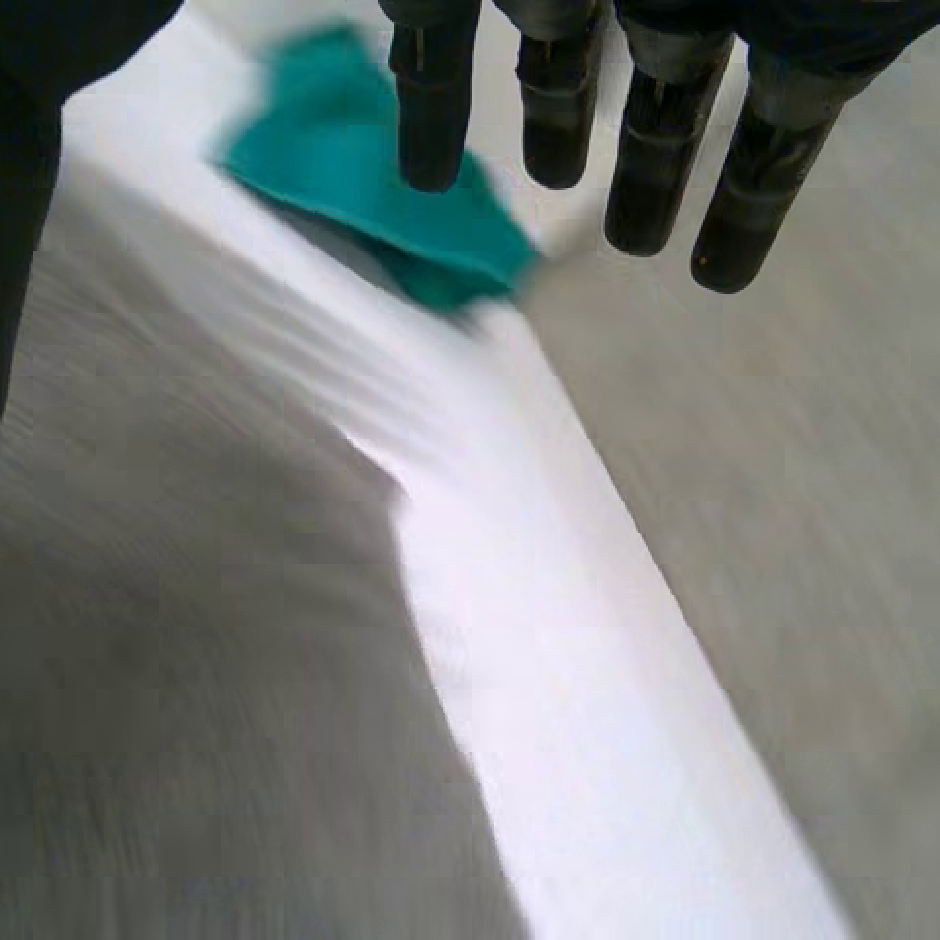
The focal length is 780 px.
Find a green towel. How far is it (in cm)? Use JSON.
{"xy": [316, 151], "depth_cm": 47.3}
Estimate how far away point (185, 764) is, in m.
0.193
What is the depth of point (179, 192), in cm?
39.6
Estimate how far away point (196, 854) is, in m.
0.182
